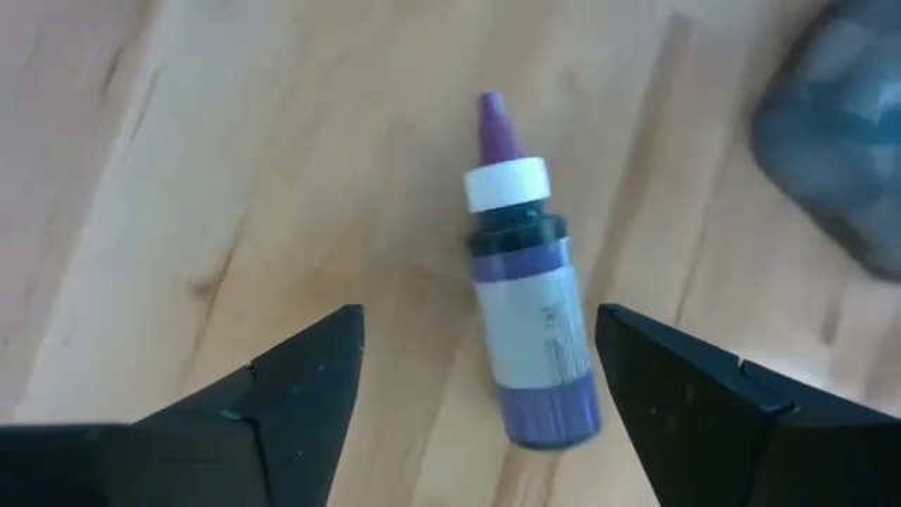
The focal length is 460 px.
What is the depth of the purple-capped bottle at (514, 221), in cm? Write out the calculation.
True size ≈ 12.8 cm
Endpoints: (490, 94), (558, 448)
Apparent size = √((558 − 490)² + (448 − 94)²) = 360 px
Depth = focal length × true size / apparent size = 460 × 12.8 / 360 = 16.4 cm
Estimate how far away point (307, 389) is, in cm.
7.1
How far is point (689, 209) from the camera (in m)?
0.198
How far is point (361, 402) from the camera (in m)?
0.168
